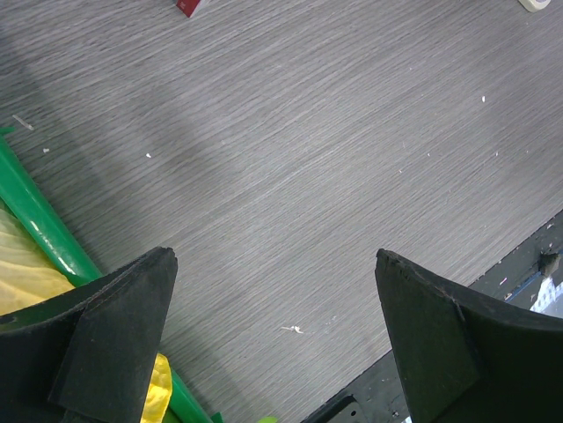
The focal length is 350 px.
Under 200 millimeters from the camera, the point at (383, 106)? Yes or no?
no
Checking: how far is the point at (502, 386) from my camera right now? Use millimetres. A rough figure will do. Answer in a sentence.
From the viewpoint of this photo, the point at (502, 386) is 67 millimeters away.
How far are the point at (383, 106) and the point at (404, 80) from each other? Use millimetres. A rough figure will do. Answer in a sentence.
Going straight from the point at (383, 106) to the point at (404, 80) covers 29 millimeters.
How far from the point at (343, 136) is the point at (107, 270)? Use millimetres. A rough figure will do. Answer in a sentence.
As the crow flies, the point at (107, 270) to the point at (343, 136) is 198 millimeters.
